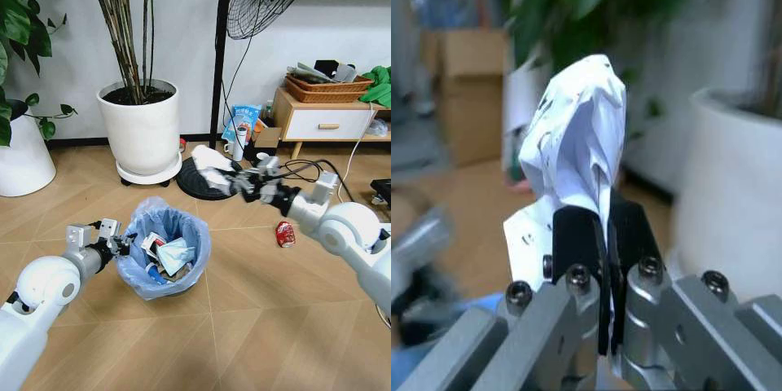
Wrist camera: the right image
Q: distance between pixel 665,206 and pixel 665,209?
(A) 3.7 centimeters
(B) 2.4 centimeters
B
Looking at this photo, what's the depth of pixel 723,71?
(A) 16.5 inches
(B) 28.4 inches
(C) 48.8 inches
C
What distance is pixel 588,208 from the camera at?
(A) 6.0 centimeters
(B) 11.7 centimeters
B
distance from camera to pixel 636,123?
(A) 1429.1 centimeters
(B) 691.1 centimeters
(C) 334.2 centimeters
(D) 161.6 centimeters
D
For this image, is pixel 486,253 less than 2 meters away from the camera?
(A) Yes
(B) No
A
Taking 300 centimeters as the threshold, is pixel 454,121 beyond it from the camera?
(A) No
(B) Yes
A
